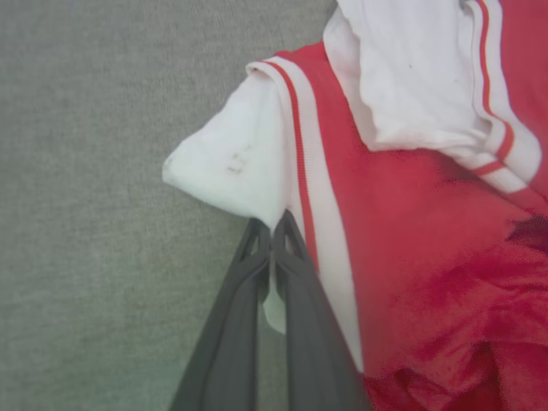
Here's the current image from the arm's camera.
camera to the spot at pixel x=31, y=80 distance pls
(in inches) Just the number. 5.8
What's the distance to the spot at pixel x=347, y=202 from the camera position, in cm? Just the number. 12.4
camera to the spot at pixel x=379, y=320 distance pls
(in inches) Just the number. 4.3
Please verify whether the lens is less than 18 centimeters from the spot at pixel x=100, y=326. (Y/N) Y.
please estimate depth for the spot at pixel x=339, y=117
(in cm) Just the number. 13.4
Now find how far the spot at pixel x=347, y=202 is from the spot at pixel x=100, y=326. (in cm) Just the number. 11.7
